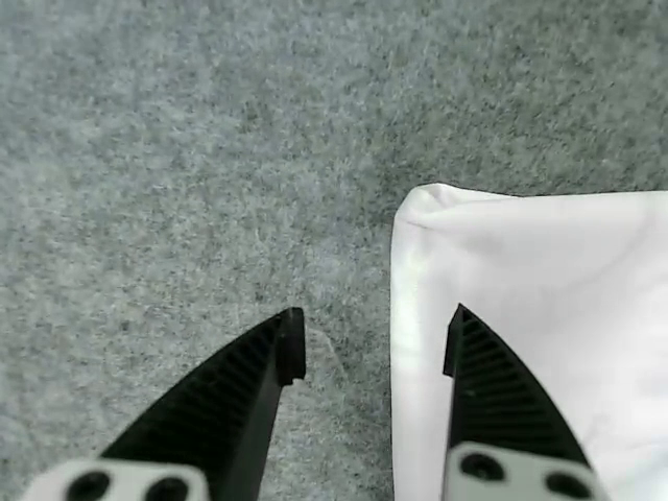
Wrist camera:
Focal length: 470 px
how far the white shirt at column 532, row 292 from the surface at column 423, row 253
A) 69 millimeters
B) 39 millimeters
B
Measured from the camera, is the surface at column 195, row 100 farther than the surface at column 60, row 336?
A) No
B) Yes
A
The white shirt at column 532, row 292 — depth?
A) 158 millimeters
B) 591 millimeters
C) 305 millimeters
A
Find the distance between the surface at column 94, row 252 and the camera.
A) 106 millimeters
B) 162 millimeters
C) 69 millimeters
B
